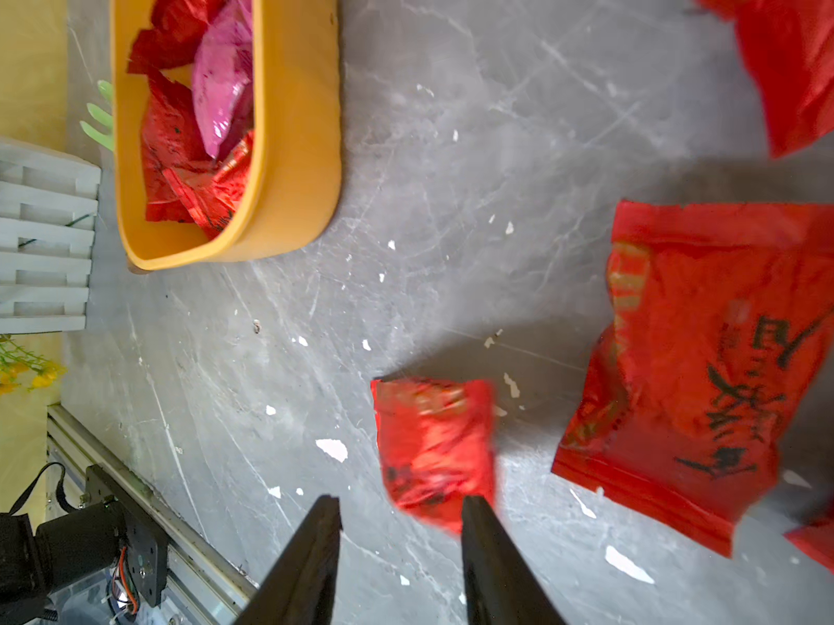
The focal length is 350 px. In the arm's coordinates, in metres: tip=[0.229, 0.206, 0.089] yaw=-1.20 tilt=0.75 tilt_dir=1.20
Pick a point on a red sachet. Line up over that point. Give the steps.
Red sachet: at (725, 278)
Where the gripper would land: (471, 453)
Gap right in the image ≈ 0.074 m
Gap up in the image ≈ 0.061 m
Image right, in the arm's axes = (cos(yaw), sin(yaw)) = (cos(-1.20), sin(-1.20)) = (0.362, -0.932)
Image up, in the arm's axes = (-sin(yaw), cos(yaw)) = (0.932, 0.362)
Move = gap right × image right + gap up × image up = 0.074 × (0.362, -0.932) + 0.061 × (0.932, 0.362) = (0.084, -0.047) m
Target = tip + move = (0.229, 0.206) + (0.084, -0.047) = (0.313, 0.159) m
Length of the move = √(0.084² + (-0.047)²) = 0.096 m
Lined up to begin with (within 0.02 m)? 0.096 ≥ 0.02, so no
